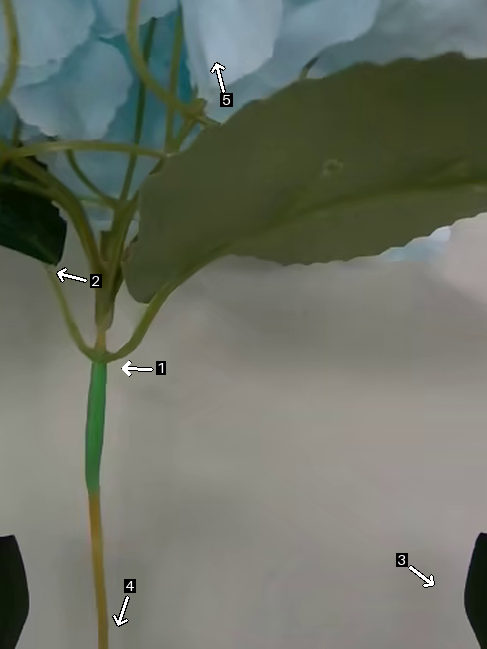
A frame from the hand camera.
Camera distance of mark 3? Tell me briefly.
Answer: It's 16.6 centimetres away.
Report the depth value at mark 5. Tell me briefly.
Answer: The depth is 7.1 centimetres.
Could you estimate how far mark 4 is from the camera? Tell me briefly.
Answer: About 15.7 centimetres.
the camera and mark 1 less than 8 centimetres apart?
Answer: no
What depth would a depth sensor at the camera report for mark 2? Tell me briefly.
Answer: I'd say 15.0 centimetres.
